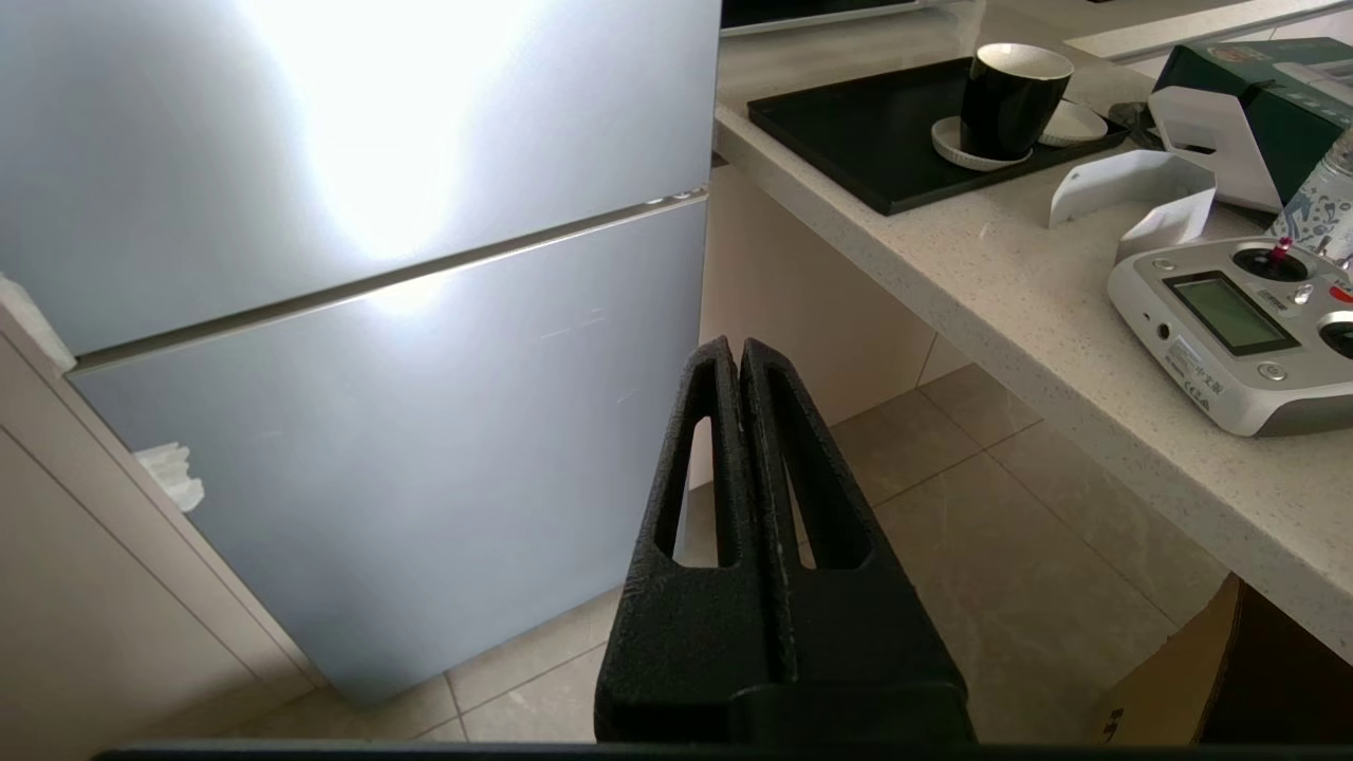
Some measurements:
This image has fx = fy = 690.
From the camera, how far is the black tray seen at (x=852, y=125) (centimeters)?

75.3 cm.

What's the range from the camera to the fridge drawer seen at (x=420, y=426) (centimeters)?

76.2 cm.

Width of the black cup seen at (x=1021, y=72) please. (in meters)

0.082 m.

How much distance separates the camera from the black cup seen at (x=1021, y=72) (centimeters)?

66.5 cm.

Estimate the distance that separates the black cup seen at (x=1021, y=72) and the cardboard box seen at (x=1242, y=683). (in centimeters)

77.2 cm.

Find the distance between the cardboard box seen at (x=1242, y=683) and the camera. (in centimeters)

82.3 cm.

